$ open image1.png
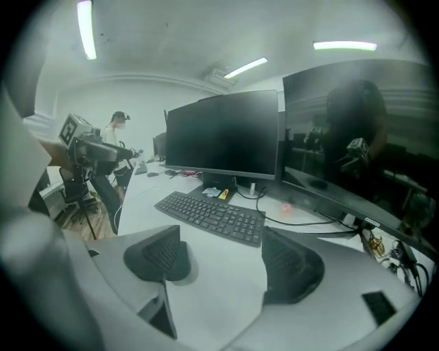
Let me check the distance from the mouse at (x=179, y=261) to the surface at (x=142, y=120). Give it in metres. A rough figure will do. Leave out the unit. 3.04
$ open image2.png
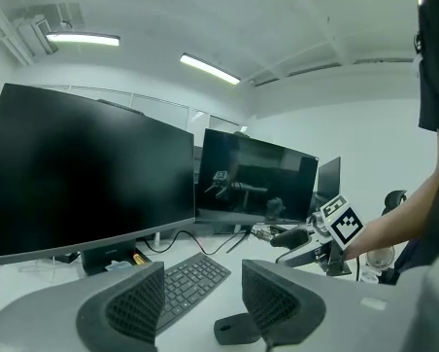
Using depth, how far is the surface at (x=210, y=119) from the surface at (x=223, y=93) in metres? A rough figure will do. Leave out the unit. 0.79
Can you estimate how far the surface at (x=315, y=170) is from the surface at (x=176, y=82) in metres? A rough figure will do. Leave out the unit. 3.20
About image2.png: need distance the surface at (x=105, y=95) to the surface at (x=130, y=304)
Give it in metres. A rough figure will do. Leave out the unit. 3.28
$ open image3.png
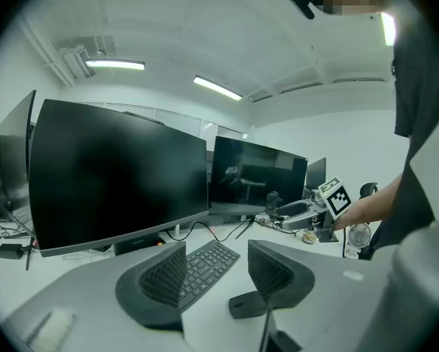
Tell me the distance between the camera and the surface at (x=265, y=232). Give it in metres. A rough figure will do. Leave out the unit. 0.59
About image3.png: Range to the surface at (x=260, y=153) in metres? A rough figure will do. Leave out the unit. 0.57
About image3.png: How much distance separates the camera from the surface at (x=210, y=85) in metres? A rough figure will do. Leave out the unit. 2.19
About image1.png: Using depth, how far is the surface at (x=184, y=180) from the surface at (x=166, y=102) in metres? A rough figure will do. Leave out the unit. 2.84
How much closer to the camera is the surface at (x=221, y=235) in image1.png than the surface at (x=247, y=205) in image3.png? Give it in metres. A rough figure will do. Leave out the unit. 0.32
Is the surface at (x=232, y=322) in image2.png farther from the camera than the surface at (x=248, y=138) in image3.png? no
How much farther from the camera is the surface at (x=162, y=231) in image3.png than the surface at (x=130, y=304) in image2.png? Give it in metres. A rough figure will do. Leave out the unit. 0.42
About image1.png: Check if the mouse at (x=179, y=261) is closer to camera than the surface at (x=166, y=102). yes
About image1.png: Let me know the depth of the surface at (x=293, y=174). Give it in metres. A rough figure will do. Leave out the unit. 0.29
